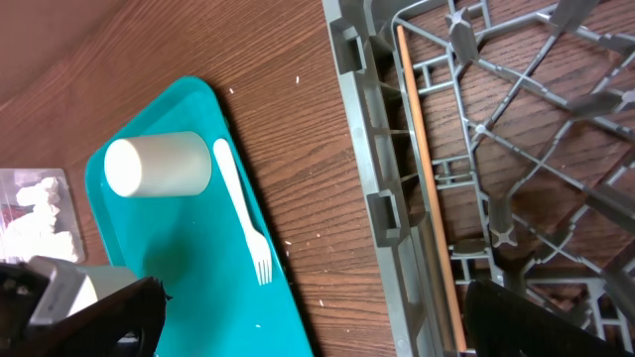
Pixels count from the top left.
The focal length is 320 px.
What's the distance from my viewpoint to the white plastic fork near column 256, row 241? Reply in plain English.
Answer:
33.4 centimetres from the camera.
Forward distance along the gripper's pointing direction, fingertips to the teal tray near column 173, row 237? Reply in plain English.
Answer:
Roughly 27.1 centimetres.
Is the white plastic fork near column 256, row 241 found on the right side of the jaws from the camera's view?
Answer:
no
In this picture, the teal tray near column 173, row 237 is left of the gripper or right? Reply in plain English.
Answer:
left
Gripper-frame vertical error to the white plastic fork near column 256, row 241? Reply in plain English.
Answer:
Move 12.8 centimetres down.
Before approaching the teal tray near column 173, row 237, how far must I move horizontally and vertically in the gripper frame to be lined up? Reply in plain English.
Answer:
Go 18.4 centimetres left and 17.1 centimetres down.
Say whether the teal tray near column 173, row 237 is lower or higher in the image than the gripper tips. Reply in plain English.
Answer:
The teal tray near column 173, row 237 is higher in the image.
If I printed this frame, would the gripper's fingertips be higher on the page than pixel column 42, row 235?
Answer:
No.
